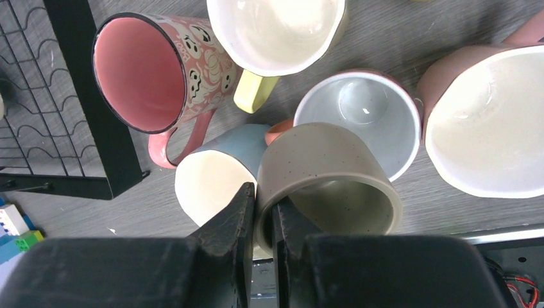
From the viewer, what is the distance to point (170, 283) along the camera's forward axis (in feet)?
0.107

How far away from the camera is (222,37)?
6.90 inches

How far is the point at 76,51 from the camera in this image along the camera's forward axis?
0.954ft

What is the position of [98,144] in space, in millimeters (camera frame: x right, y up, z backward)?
(-195, 15, -315)

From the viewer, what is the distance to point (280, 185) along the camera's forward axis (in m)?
0.111

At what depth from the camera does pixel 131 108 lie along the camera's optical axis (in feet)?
0.752

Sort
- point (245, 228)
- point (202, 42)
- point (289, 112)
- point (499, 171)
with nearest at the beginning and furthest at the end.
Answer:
point (245, 228) < point (499, 171) < point (202, 42) < point (289, 112)

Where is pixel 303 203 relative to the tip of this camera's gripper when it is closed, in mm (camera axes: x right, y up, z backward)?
(24, -9, -15)

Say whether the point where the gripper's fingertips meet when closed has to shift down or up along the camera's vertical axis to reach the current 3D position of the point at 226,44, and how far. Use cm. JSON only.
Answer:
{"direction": "up", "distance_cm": 9.0}

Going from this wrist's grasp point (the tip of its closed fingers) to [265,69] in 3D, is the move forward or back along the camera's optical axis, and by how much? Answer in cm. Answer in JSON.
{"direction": "forward", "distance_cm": 2.6}

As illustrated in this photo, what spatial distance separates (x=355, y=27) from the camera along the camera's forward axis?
246mm

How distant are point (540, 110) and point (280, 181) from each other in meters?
0.181

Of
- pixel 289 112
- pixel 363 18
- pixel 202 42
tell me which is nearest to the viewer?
pixel 202 42

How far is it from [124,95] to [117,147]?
0.134m

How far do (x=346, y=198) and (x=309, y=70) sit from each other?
6.24 inches

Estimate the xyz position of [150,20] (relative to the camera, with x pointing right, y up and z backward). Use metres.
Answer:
(-0.078, 0.090, -0.182)

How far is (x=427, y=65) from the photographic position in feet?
0.785

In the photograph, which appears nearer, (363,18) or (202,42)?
(202,42)

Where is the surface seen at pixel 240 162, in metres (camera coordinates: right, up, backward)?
(-0.021, -0.004, -0.211)

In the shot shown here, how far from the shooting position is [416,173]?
279 mm

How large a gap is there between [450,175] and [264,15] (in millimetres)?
161

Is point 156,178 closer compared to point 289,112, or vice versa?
point 289,112

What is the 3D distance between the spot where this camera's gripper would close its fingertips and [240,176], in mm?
70

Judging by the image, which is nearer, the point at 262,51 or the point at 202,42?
the point at 262,51

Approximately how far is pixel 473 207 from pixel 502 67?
139 mm

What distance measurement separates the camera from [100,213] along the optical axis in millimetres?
489

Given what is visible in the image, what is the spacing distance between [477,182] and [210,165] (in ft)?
0.598
